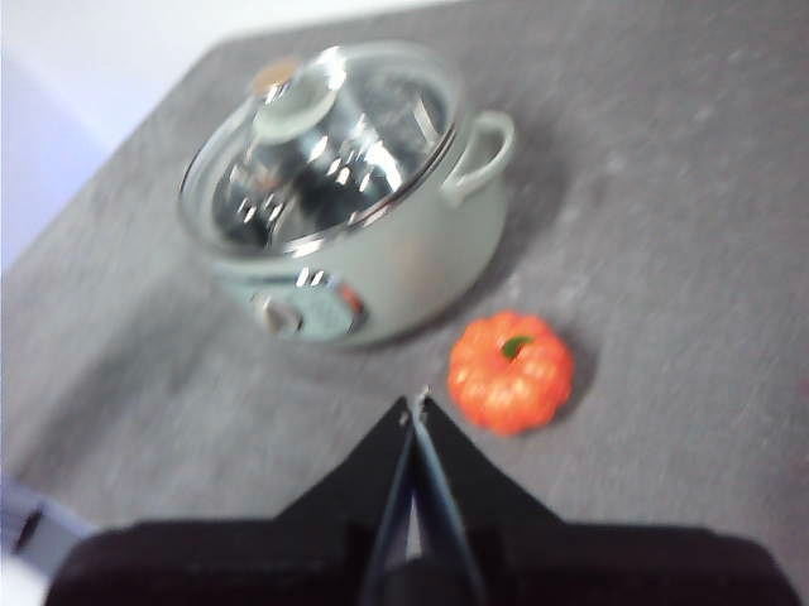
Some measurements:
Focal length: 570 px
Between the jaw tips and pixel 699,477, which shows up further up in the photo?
In the photo, the jaw tips appear further up.
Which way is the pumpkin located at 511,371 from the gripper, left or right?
The answer is right.
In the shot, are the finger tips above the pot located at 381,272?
No.
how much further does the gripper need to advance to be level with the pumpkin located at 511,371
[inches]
Roughly 7.9 in ahead of the tips.
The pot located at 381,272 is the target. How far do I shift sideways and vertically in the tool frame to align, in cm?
To line the gripper up with the pot located at 381,272 in its own frame, it should move 2.2 cm to the left and 5.0 cm down.
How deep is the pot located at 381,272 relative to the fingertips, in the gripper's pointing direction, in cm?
Roughly 25.4 cm ahead of the tips.
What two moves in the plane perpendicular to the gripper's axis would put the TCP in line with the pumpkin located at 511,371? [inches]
Move 2.4 in to the right and 3.9 in down.
